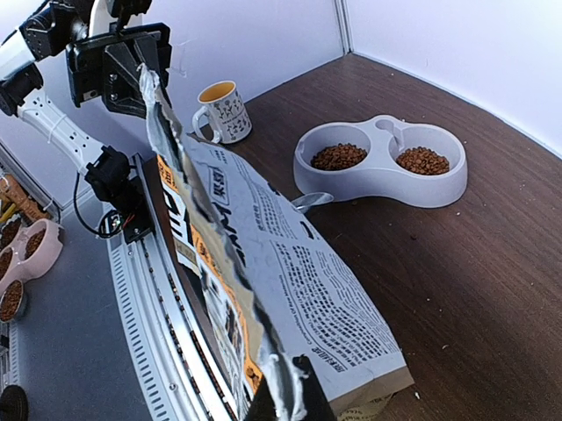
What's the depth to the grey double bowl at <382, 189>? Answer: 17.8 inches
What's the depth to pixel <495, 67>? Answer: 18.6 inches
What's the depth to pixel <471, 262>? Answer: 14.0 inches
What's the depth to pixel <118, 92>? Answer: 8.5 inches
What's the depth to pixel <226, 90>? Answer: 24.1 inches
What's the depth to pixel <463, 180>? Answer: 16.2 inches
